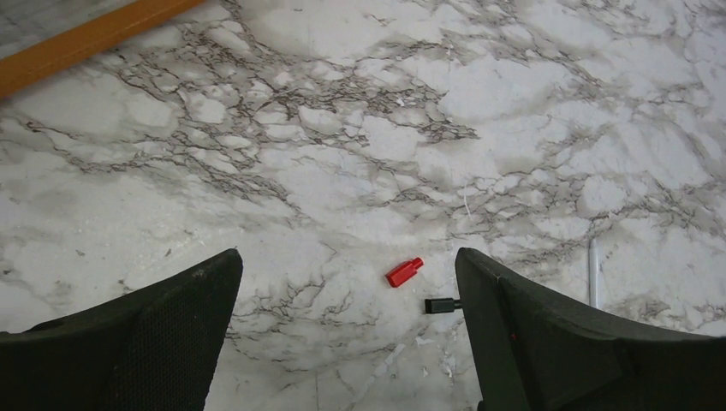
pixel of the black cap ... x=440, y=305
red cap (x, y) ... x=404, y=272
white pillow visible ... Nope.
